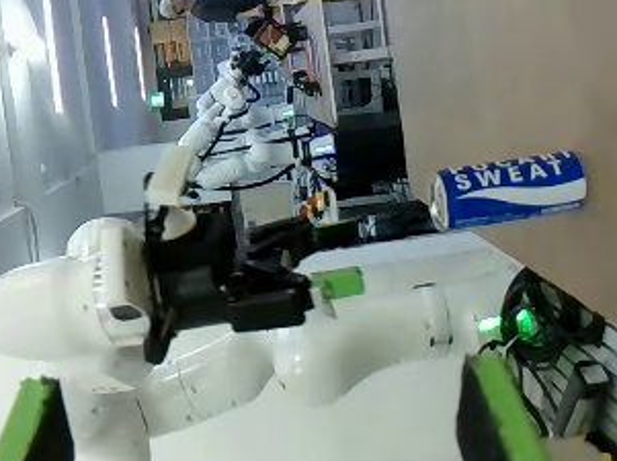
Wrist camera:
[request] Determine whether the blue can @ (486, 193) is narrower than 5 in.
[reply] yes
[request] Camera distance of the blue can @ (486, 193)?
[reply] 0.558 m
